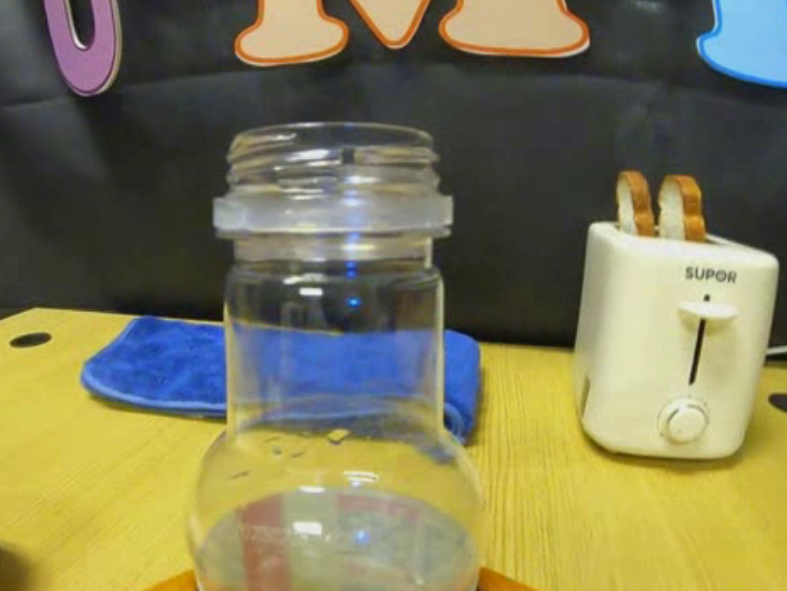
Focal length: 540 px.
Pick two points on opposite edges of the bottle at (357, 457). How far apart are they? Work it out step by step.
Real span ~ 5.2 cm
Opposite edges: (205, 454), (467, 460)
Span in pixels = sqrt((467 - 205)**2 + (460 - 454)**2) = 262 px
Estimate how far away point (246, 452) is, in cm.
9.8
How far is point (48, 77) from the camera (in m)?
0.56
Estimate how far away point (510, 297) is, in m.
0.51
